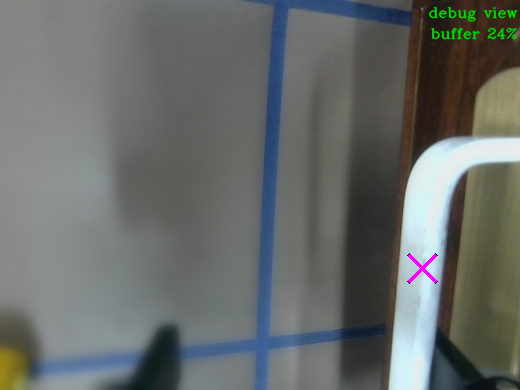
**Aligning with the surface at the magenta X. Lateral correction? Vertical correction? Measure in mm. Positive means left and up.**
(-44, 35)

